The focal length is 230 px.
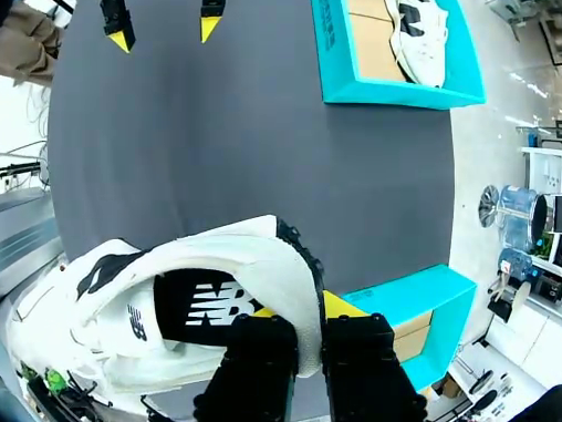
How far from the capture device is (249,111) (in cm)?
37.7

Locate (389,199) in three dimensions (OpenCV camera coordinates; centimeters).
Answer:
(22.2, -2.3, 44.0)

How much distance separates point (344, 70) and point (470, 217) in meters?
1.856

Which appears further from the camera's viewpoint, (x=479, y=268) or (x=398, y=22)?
(x=479, y=268)

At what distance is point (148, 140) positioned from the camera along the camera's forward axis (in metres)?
0.365

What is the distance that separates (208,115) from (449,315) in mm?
732

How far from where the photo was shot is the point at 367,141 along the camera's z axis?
1.343 ft

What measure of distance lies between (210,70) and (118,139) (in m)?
0.218

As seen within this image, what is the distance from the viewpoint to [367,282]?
475mm

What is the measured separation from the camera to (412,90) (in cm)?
27.9

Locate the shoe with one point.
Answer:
(152,318)

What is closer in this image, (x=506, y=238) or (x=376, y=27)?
(x=376, y=27)

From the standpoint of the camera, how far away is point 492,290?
1635 mm

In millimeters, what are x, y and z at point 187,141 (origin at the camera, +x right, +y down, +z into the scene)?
(-168, -121, 376)

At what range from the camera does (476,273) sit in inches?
61.73

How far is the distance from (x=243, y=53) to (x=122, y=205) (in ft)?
1.199

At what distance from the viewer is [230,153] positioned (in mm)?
389

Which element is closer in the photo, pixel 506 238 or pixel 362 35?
pixel 362 35
